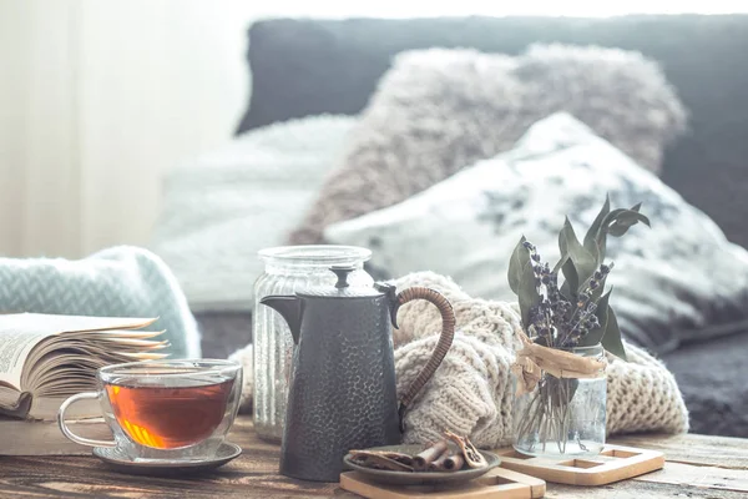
(1) I'm trying to tell which is farther from the camera, the fluffy white pillow near [242, 207] or the dried flower bouquet.
Solution: the fluffy white pillow
(2) How wide is the glass vase near [274, 327] from the gripper's point of view?
Solution: ~0.094 m
(3) I'm wondering how far the dried flower bouquet near [566, 337] is from the knitted blanket near [488, 373].
Solution: ~0.075 m
(4) What distance is the glass teacup from the camera at?
Solution: ~1.099 m
(5) longest dimension the glass teacup
Solution: ~0.130 m
